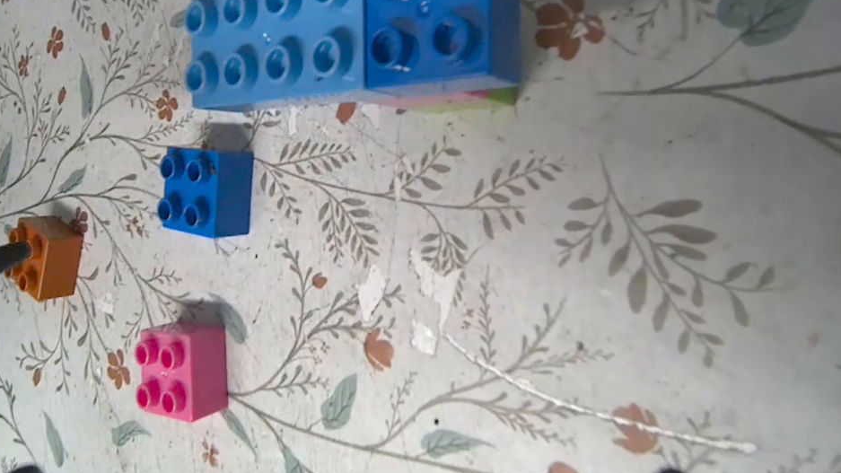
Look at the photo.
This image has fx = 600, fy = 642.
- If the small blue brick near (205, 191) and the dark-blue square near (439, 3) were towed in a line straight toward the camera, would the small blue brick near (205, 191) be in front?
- No.
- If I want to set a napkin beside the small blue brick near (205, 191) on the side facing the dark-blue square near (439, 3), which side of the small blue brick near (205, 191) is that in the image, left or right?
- Right.
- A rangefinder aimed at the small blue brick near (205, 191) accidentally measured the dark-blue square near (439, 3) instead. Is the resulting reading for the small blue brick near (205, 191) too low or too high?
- Too low.
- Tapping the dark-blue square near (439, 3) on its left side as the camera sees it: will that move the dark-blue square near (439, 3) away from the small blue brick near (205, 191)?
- Yes.
